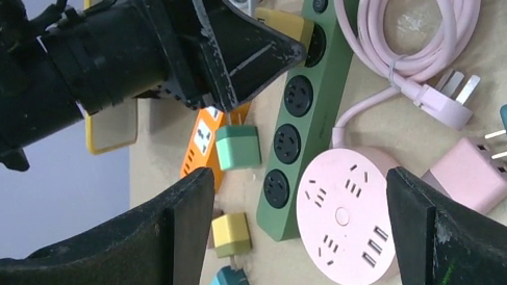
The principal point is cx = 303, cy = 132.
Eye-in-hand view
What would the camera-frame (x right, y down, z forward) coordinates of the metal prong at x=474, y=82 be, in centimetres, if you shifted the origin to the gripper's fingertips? [10.9, -4.7, 10.7]
